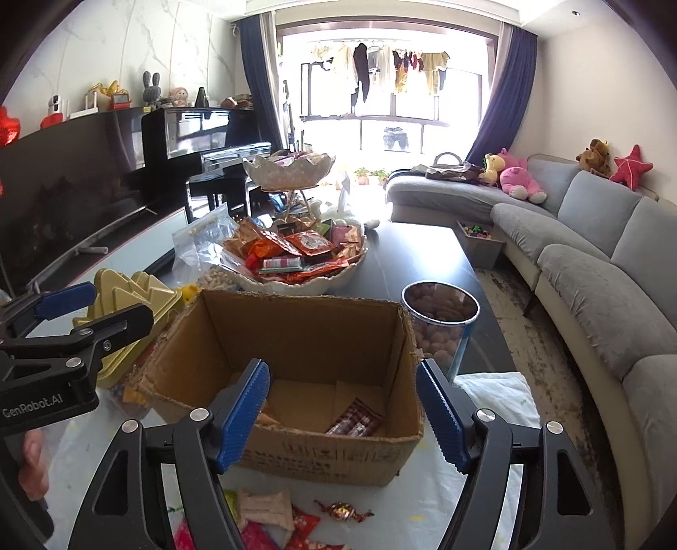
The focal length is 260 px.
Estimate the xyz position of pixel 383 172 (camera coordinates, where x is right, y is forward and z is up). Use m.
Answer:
(0.606, 3.528, 1.743)

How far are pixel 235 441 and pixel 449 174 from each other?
2.049m

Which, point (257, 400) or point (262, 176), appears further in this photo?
point (262, 176)

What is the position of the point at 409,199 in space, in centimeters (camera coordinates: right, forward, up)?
(45.5, 165.5, 62.1)

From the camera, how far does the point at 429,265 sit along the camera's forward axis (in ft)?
2.161

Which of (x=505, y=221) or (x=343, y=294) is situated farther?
(x=505, y=221)

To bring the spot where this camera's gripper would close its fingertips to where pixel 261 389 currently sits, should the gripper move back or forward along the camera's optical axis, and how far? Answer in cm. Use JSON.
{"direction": "back", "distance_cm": 2.7}

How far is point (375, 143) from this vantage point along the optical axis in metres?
3.567

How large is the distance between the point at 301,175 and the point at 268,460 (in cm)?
44.3

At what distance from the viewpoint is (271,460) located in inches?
7.41

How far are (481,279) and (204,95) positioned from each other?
2.386 metres

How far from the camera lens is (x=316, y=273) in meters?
0.412

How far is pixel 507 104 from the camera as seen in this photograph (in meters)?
1.635

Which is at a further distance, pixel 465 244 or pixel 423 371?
pixel 465 244

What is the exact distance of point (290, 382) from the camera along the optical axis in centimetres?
34.1

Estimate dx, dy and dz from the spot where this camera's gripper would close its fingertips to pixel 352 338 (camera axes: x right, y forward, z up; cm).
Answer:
(1.0, 15.7, -1.6)

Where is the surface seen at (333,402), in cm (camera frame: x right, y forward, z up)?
(-1.1, 31.4, -14.3)

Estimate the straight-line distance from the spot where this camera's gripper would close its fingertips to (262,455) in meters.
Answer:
0.133

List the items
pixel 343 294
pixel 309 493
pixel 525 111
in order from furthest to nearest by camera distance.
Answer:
1. pixel 525 111
2. pixel 343 294
3. pixel 309 493

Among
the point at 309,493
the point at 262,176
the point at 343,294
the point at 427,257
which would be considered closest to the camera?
the point at 309,493

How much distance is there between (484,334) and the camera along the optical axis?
438mm

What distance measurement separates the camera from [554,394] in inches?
26.87

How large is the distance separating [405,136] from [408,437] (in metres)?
4.192

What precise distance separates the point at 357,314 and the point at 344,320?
0.016 m

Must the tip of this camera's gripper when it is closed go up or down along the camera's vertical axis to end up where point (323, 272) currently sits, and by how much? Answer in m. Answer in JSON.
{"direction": "up", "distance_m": 0.066}

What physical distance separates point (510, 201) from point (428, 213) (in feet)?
2.075

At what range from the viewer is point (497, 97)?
1.617 m
